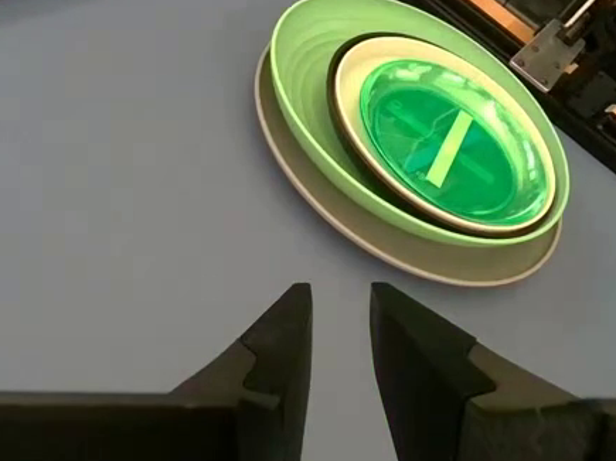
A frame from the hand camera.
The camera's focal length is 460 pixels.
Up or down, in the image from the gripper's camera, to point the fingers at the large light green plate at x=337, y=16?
Up
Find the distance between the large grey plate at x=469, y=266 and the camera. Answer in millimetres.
300 millimeters
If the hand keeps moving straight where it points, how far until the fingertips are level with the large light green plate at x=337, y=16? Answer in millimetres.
313 millimeters
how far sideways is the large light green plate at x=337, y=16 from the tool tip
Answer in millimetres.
Right by 23 millimeters
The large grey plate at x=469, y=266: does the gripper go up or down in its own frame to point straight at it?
Down
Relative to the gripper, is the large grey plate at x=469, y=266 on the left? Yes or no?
No
